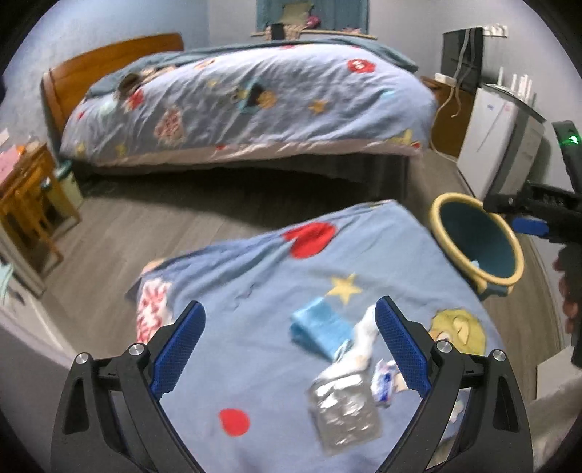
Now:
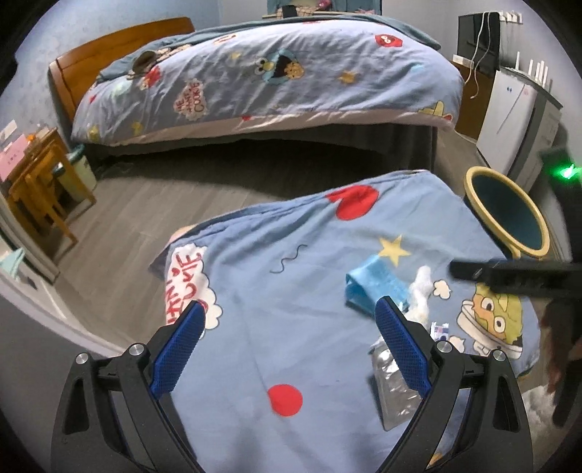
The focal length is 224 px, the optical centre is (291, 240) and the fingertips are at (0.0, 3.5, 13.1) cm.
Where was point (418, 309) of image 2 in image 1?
[359, 349]
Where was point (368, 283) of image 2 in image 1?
[309, 325]
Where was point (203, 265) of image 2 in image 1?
[167, 299]
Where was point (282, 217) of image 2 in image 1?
[239, 256]
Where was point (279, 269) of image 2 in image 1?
[233, 305]
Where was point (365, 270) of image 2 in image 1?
[306, 313]
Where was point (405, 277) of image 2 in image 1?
[353, 315]
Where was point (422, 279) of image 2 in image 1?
[369, 318]
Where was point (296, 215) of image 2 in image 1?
[252, 255]
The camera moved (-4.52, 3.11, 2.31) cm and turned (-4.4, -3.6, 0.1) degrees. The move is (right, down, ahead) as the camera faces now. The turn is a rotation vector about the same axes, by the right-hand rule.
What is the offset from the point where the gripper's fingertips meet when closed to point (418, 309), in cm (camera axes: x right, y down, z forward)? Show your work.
In image 1: (359, 349)
Lens distortion: too large to triangulate
Estimated depth ≈ 20.2 cm
Right of the camera ≈ 13.5 cm
Down from the camera ≈ 7.4 cm
Offset = (right, down, depth) − fingertips = (13.5, 7.4, 20.2) − (0.0, 3.5, 13.1) = (13.5, 3.9, 7.1) cm
If I closed now, would that point be between the fingertips? no
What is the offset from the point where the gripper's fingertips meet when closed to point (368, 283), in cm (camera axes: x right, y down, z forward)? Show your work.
In image 1: (309, 325)
Lens distortion: too large to triangulate
Estimated depth ≈ 22.8 cm
Right of the camera ≈ 8.3 cm
Down from the camera ≈ 4.7 cm
Offset = (right, down, depth) − fingertips = (8.3, 4.7, 22.8) − (0.0, 3.5, 13.1) = (8.3, 1.2, 9.7) cm
If I closed now, would that point be between the fingertips? no
